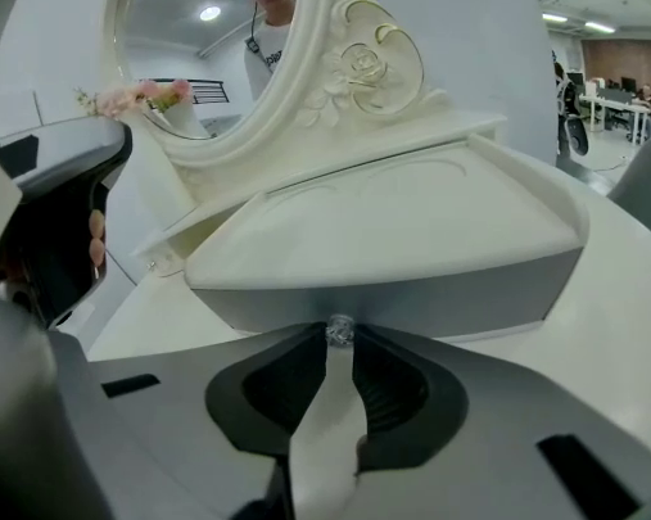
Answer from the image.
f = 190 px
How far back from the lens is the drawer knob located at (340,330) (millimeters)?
110 mm

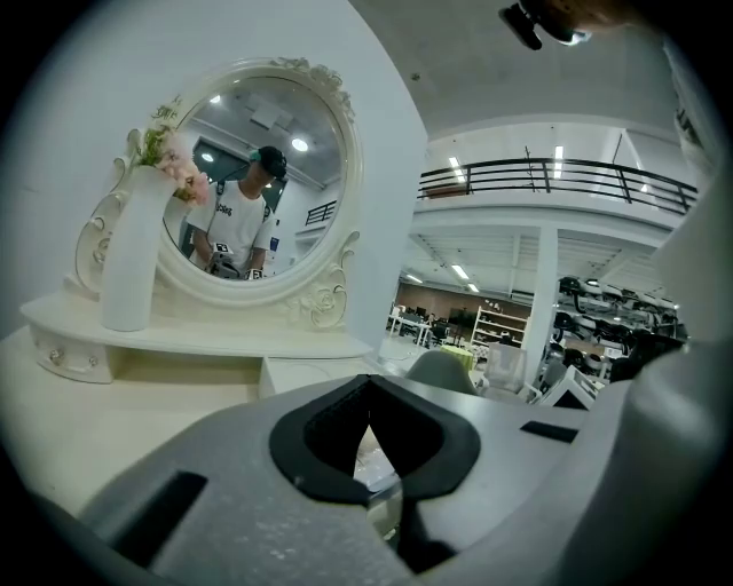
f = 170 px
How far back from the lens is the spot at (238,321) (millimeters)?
325 mm

